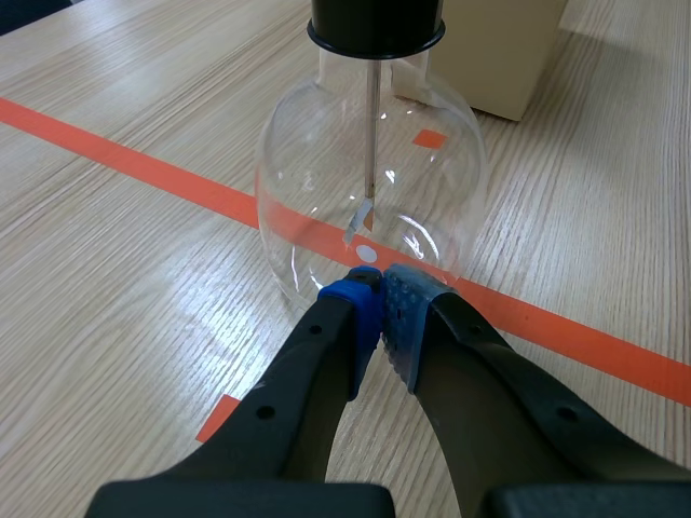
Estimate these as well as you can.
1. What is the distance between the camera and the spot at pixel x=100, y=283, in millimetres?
206 mm.
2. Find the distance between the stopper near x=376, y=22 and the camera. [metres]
Around 0.106 m.
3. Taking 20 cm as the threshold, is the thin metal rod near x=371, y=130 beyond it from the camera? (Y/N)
N
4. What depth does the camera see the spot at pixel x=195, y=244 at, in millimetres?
Around 221 mm.
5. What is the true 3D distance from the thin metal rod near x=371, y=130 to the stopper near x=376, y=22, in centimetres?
~2.9 cm
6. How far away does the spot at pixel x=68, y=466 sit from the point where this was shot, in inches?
It's about 6.1 in away.
